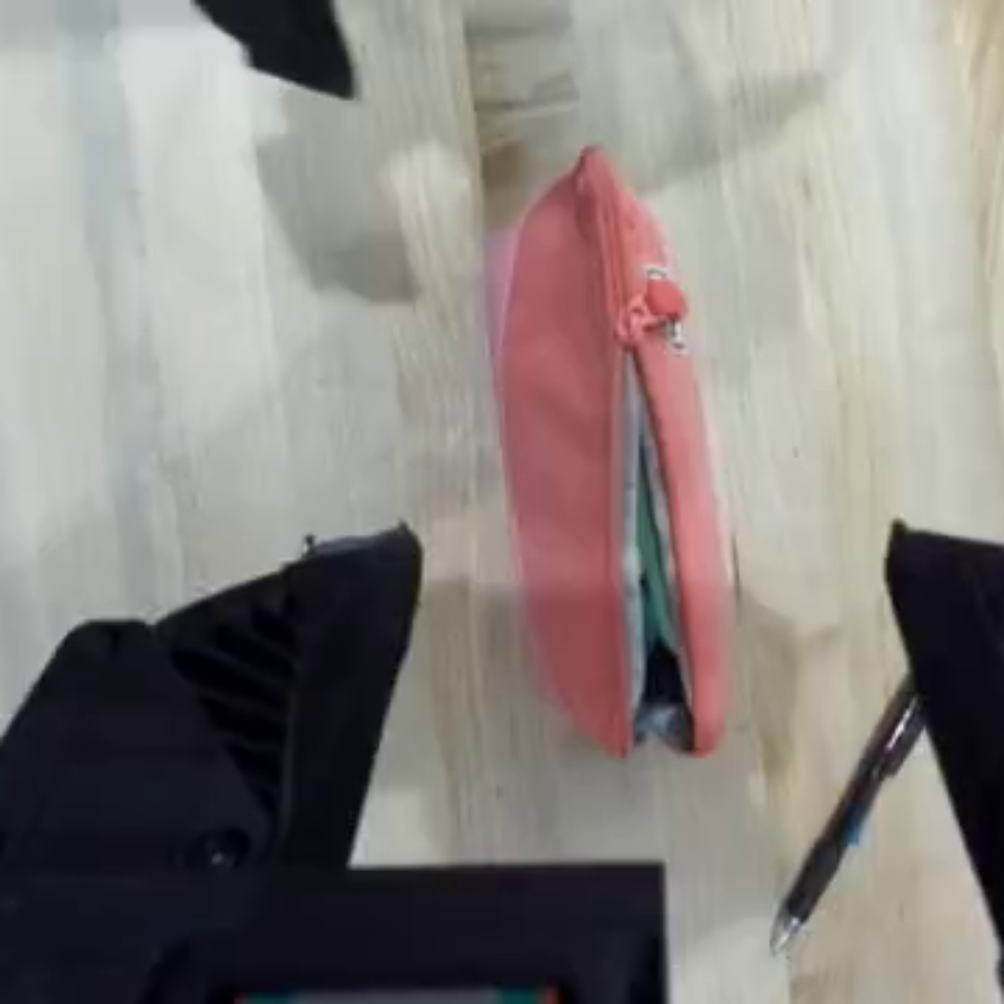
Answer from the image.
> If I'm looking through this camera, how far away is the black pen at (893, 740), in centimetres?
45.6
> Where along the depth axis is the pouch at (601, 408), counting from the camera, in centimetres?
36.1
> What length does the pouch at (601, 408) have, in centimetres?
22.2
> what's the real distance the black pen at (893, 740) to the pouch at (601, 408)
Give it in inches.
8.4
